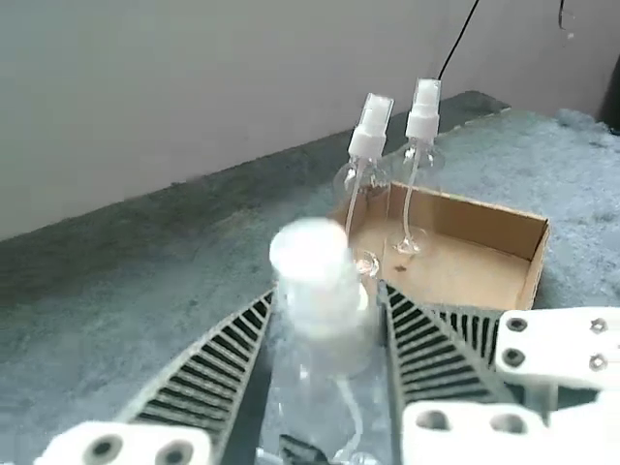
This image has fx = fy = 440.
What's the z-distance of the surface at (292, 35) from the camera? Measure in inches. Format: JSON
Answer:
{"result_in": 19.3}
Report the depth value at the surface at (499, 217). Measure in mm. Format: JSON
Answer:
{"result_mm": 354}
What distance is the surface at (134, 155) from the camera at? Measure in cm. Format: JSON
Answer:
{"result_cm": 44.9}
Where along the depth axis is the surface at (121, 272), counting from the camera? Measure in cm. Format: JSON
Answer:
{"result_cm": 35.1}
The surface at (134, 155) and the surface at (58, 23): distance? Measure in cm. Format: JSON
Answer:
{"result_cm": 13.3}
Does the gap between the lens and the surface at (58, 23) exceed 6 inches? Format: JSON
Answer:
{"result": true}
